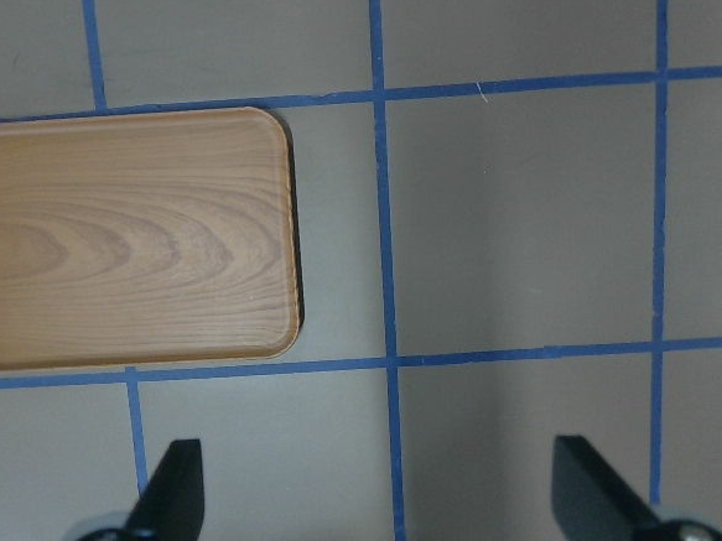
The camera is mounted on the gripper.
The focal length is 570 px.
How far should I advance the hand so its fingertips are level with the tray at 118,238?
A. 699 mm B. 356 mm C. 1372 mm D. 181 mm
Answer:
B
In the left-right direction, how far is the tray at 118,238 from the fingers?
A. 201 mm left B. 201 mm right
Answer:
A
